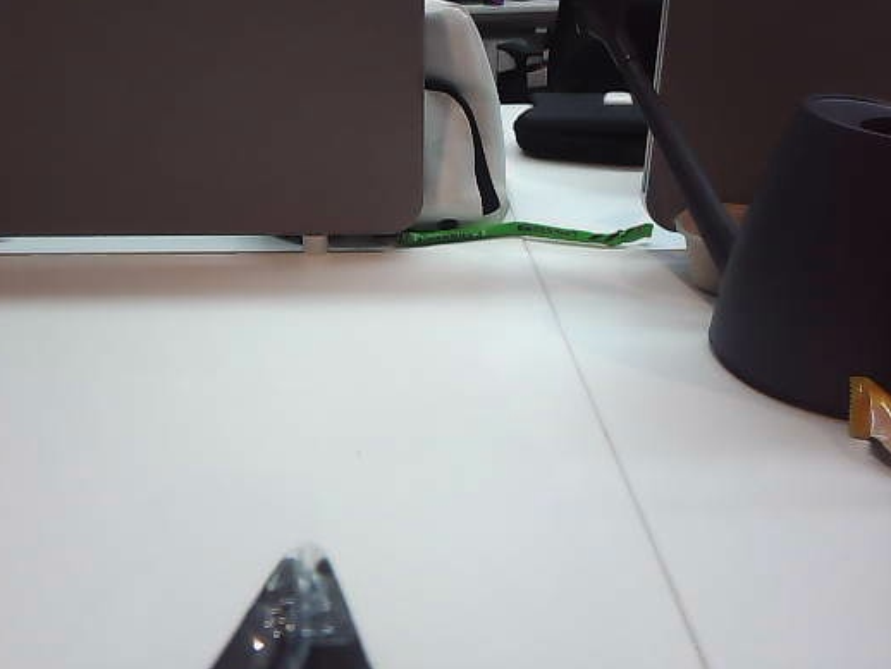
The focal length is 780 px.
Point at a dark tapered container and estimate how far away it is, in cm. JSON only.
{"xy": [831, 250], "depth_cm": 45.3}
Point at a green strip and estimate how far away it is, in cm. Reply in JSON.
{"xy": [475, 234], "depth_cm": 76.1}
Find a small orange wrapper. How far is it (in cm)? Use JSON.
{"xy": [883, 422], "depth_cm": 43.2}
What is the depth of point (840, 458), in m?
0.434
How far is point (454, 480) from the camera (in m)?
0.421
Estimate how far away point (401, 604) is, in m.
0.342
